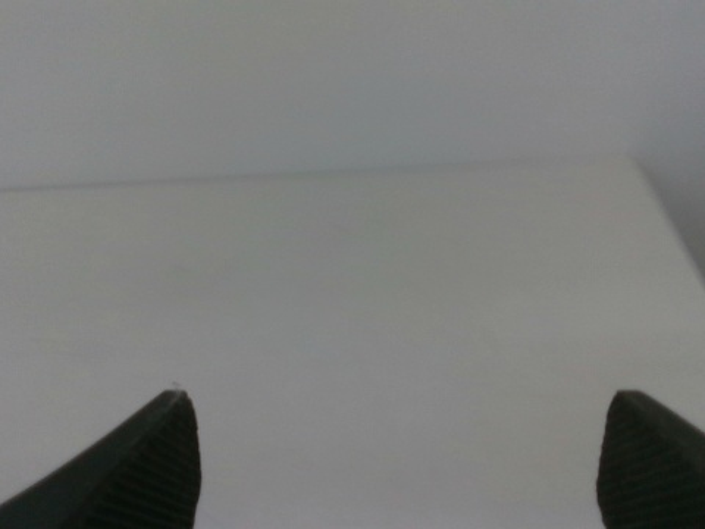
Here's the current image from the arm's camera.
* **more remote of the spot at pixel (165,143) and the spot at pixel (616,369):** spot at pixel (165,143)
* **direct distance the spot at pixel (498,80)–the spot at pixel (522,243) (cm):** 16.8
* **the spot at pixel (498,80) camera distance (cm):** 58.6
